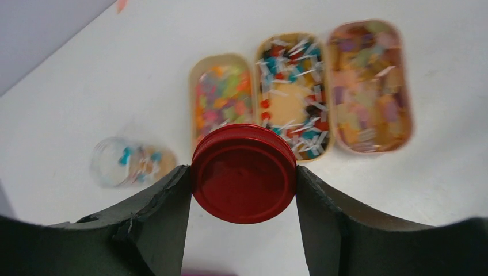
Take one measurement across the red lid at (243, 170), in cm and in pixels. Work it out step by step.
Physical size ≈ 5.6 cm
Opposite edges: (243, 124), (243, 223)
Apparent size = 223 - 124 = 99 px
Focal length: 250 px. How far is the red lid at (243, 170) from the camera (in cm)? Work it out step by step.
Depth = focal length × physical size / apparent size = 250 × 5.6 / 99 = 14.1 cm
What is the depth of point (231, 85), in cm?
39.6
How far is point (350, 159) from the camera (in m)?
0.367
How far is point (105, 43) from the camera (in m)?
0.473
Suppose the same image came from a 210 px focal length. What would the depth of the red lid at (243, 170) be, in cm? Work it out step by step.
Depth = focal length × physical size / apparent size = 210 × 5.6 / 99 = 11.9 cm
